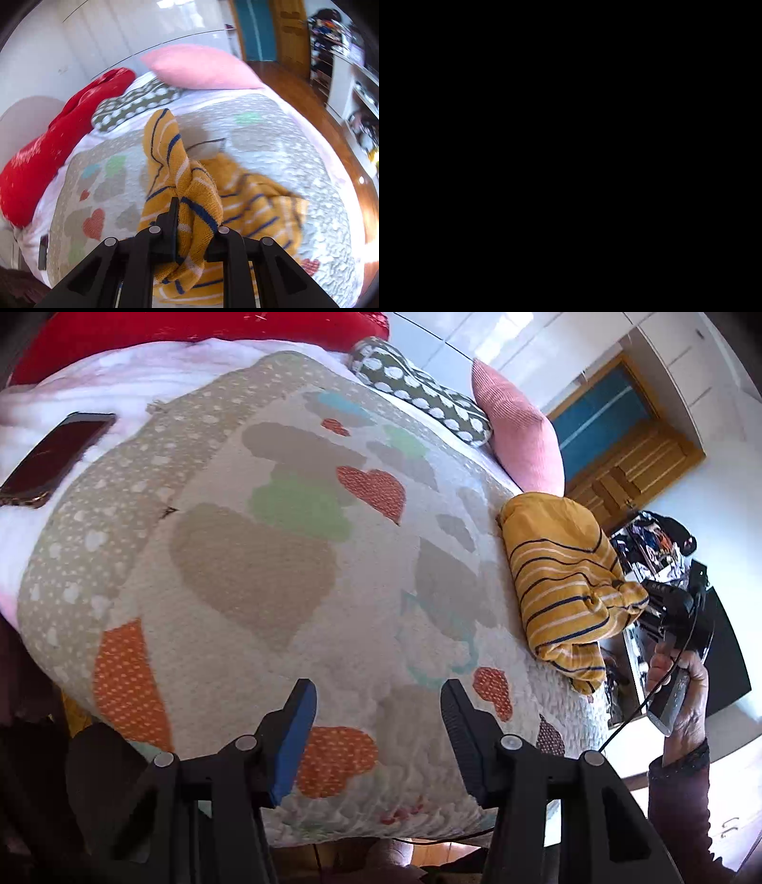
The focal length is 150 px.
(1) Can you tell how far the pink cushion at 199,69 is from the camera in cm?
Solution: 36.7
(2) Can you tell how far the green spotted cushion at 140,100 is from the camera in cm?
Solution: 52.2
(3) Can you tell how far the spot at pixel 107,198 is from the camera in cm?
Solution: 33.0
(4) Can you tell how far the spot at pixel 93,117 is from the camera in cm?
Solution: 50.7
(5) Can you tell how far the spot at pixel 101,127 is from the camera in cm?
Solution: 53.1
(6) Can you tell how far the spot at pixel 121,180 is from the camera in cm?
Solution: 35.2
